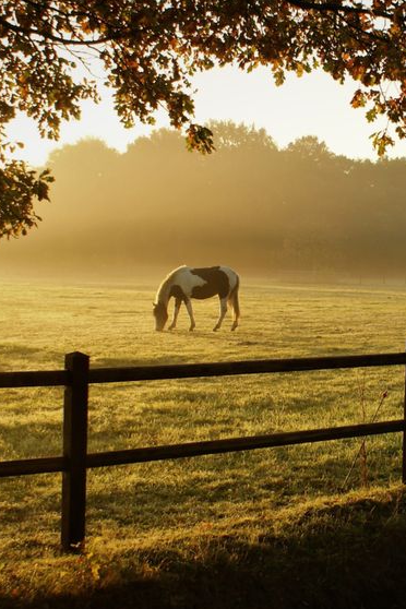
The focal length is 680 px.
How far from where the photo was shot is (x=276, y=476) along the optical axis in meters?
8.08

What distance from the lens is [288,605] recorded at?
192 inches

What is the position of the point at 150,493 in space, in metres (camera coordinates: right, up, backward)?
(-0.58, -2.08, -7.44)

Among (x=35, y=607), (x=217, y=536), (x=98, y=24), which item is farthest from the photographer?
(x=98, y=24)

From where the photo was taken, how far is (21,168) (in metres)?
7.05

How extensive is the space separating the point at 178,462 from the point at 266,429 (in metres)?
1.95

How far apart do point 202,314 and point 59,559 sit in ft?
82.2

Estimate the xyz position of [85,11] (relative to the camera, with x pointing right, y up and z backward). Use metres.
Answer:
(-1.29, 3.22, -7.54)

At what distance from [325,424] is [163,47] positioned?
5929 mm

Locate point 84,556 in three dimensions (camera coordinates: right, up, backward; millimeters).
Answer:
(-898, -1910, -5148)

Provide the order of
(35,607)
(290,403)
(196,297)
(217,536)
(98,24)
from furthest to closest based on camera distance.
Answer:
(196,297), (290,403), (98,24), (217,536), (35,607)

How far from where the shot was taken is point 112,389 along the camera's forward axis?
13.7 m

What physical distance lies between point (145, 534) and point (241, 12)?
5371 millimetres

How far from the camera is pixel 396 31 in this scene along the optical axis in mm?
7607

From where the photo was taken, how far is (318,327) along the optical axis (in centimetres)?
2383

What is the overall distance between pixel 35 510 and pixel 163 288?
1659 cm

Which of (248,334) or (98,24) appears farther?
(248,334)

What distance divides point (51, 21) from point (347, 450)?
641 centimetres

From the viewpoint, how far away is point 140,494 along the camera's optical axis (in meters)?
7.41

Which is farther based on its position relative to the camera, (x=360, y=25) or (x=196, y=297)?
(x=196, y=297)

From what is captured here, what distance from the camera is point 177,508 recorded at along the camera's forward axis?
6.93 m

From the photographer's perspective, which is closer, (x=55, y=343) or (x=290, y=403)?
(x=290, y=403)

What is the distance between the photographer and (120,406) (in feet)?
39.3
